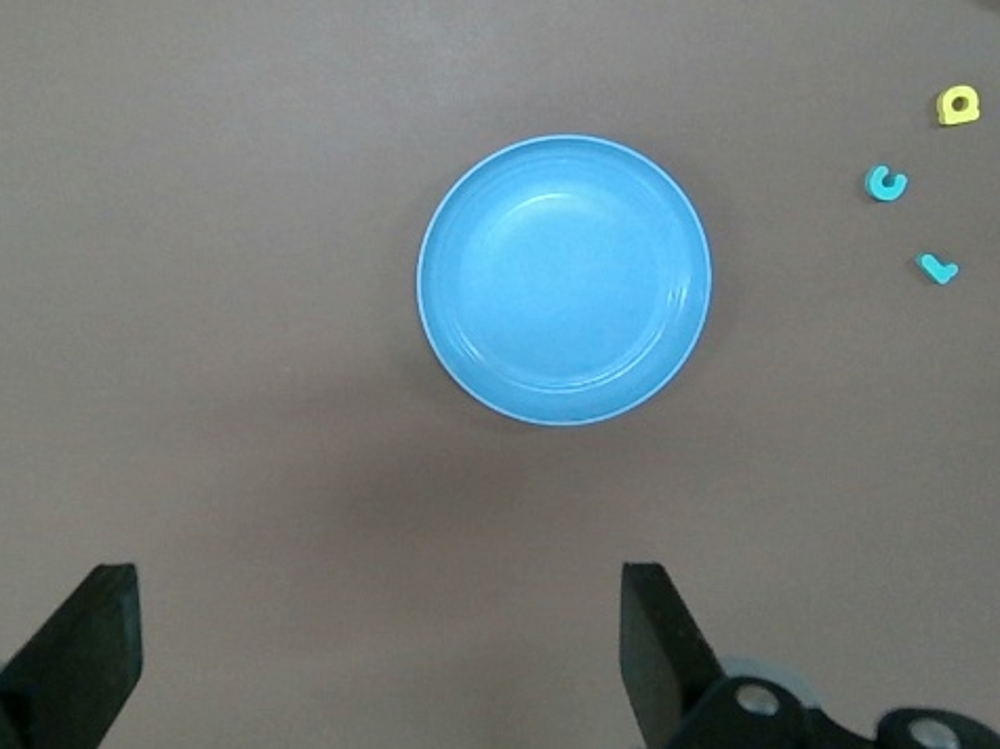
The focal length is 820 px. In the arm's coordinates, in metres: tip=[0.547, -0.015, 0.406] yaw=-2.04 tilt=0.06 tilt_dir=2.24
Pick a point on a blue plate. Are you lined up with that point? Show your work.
Blue plate: pixel (565, 268)
Going straight down, the gripper lands at: (434, 278)
Offset right in the image: about 0.090 m
Offset up in the image: about 0.004 m
Image right, in the arm's axes = (cos(yaw), sin(yaw)) = (cos(-2.04), sin(-2.04)) = (-0.452, -0.892)
Image up, in the arm's axes = (-sin(yaw), cos(yaw)) = (0.892, -0.452)
Move = offset right * image right + offset up * image up = 0.090 * (-0.452, -0.892) + 0.004 * (0.892, -0.452) = (-0.037, -0.082) m
New position = tip + move = (0.547, -0.015) + (-0.037, -0.082) = (0.510, -0.097) m
Length of the move = sqrt((-0.037)^2 + (-0.082)^2) = 0.090 m
Lined up (within 0.02 m)? 0.090 >= 0.02, so no
